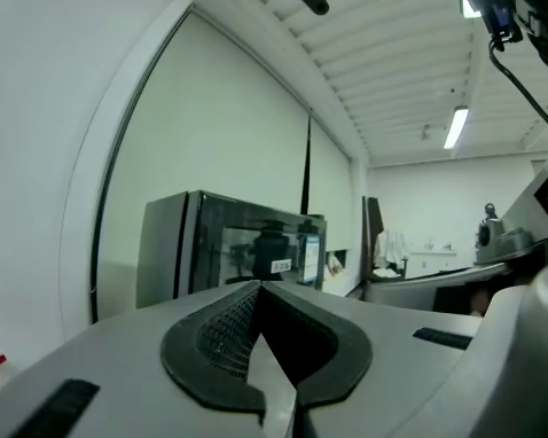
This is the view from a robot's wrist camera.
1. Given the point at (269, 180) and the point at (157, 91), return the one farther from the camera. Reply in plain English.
Probably the point at (269, 180).
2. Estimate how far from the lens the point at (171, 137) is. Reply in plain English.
About 0.83 metres.
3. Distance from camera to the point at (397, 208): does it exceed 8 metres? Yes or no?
no
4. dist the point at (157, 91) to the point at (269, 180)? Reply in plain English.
Close to 1.14 metres.
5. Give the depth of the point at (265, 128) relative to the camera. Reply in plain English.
1.50 metres or so.
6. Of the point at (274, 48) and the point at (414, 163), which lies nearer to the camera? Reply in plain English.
Should be the point at (274, 48).
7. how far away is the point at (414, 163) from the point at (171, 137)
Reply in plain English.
Straight line: 5.27 metres.
